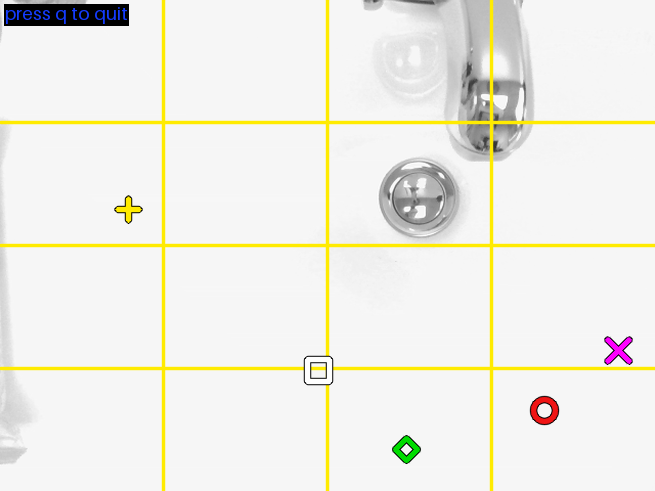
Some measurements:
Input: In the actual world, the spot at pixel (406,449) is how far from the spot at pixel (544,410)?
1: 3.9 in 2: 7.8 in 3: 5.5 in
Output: 1
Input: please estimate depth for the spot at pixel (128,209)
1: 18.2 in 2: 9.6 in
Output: 1
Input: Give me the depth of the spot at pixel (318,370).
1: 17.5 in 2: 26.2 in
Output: 1
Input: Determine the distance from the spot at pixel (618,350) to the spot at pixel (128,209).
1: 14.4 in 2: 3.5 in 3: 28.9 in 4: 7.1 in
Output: 1
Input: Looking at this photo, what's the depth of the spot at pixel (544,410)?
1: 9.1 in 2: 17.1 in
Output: 2
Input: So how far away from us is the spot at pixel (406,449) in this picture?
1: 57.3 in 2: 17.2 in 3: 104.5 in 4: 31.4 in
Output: 2
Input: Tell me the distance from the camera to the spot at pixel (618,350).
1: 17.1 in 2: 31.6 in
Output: 1
